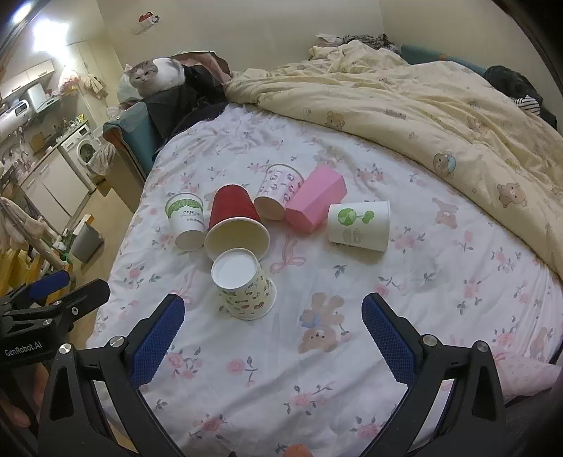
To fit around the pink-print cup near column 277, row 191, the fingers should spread 0.051 meters.
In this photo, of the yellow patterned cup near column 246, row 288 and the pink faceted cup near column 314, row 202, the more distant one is the pink faceted cup.
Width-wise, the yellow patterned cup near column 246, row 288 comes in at 0.053 meters.
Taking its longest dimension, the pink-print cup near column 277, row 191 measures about 0.091 meters.
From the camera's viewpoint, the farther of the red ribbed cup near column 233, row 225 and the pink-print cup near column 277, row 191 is the pink-print cup.
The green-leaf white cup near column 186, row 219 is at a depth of 0.317 meters.
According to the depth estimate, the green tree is 0.245 meters from the camera.
